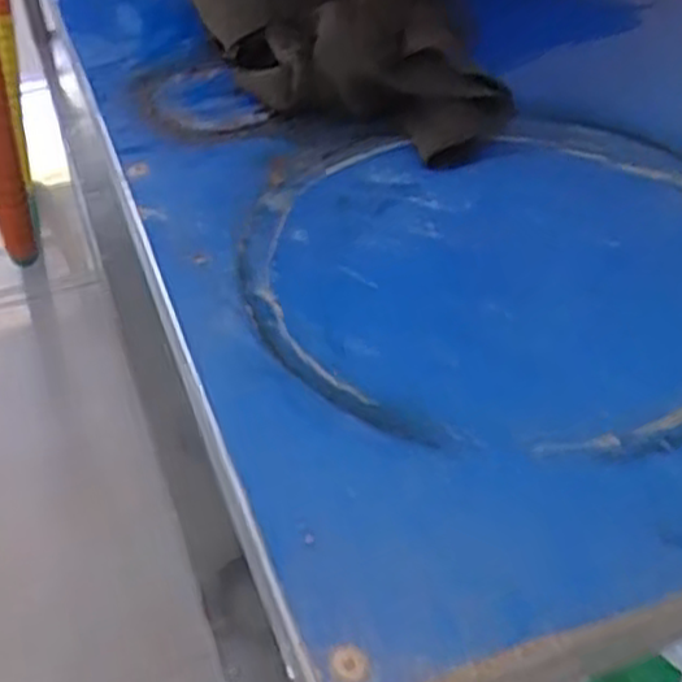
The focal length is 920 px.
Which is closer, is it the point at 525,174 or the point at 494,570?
the point at 494,570

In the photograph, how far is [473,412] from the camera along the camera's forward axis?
0.306 m

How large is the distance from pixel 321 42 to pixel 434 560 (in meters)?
0.271

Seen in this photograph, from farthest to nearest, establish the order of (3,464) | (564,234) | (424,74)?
(3,464) → (424,74) → (564,234)

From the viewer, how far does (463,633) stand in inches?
9.68

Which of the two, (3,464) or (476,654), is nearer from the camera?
(476,654)

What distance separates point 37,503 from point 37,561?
10.2 cm

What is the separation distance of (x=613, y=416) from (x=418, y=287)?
8.9 cm

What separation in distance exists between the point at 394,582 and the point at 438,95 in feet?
0.843

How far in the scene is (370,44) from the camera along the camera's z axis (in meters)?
0.435

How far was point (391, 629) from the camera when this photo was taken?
0.812 ft

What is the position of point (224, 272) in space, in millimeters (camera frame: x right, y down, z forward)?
(-46, -27, 361)

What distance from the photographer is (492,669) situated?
0.240 m

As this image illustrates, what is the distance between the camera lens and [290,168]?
16.43 inches

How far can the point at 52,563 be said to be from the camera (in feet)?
4.386

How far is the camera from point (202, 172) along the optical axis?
1.386 ft

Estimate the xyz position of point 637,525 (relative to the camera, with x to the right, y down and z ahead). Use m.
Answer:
(0.088, 0.055, 0.273)

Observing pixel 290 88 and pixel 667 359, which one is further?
pixel 290 88

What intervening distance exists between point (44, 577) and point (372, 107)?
109.6cm

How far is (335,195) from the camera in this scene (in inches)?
15.83

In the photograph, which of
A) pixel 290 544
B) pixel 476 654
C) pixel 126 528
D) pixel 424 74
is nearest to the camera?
pixel 476 654

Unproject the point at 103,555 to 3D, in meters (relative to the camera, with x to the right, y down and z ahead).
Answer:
(-0.334, 0.301, 1.280)

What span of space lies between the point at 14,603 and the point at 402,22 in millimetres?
1144
